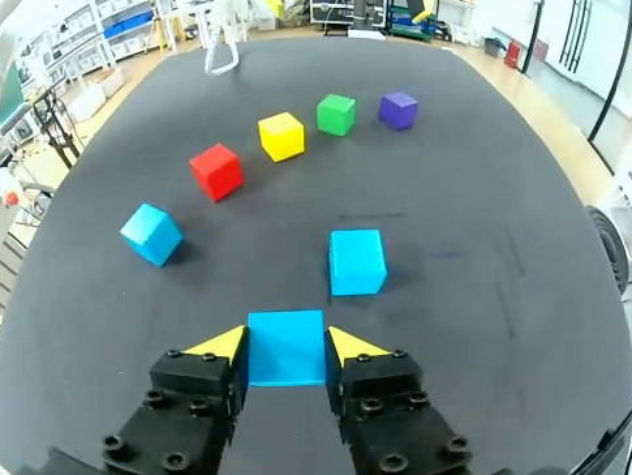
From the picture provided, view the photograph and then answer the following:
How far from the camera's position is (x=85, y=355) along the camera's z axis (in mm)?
135

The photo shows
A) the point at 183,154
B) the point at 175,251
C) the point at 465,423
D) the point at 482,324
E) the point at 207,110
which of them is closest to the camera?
the point at 465,423

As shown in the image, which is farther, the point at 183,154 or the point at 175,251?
the point at 183,154

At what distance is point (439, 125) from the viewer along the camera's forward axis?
0.940 ft

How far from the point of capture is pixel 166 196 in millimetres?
221

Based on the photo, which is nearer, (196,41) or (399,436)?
(399,436)

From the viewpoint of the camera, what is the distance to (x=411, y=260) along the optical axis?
0.188 metres

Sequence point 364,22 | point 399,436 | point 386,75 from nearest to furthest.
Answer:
point 399,436 < point 386,75 < point 364,22

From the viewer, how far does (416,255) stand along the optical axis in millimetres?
190

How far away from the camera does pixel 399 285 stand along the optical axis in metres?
0.178

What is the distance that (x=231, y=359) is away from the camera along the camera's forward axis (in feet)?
0.248

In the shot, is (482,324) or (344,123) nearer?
(482,324)

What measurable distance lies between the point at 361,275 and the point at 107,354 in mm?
181

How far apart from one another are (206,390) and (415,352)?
13.1cm

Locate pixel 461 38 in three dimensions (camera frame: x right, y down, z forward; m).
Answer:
(2.445, -3.158, 3.108)

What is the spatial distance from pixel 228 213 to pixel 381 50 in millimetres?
453

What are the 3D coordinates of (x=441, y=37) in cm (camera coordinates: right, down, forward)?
(198.3, -300.4, 304.6)

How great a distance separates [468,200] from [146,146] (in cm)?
34.5

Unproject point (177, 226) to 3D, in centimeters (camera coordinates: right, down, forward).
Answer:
(-11.1, -0.9, 20.2)

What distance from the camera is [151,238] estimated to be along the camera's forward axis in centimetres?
16.2

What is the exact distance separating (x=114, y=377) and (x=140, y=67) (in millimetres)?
3960

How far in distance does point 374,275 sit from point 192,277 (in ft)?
0.401

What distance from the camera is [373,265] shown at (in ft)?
0.504
